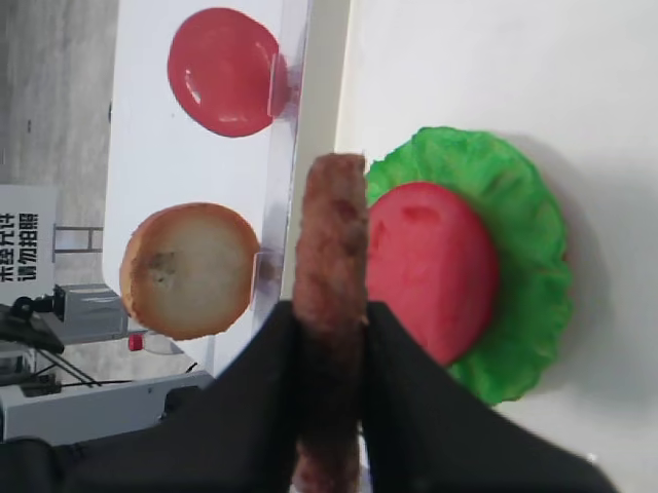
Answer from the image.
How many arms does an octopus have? Eight
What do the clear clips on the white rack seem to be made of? Transparent plastic
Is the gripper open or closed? Closed on a brown object
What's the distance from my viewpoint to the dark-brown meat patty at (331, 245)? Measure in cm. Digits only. 10.1
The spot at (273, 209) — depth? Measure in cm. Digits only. 33.7
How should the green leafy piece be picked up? Lift it gently from beneath, keeping it level so the red piece on top doesn't slide off.
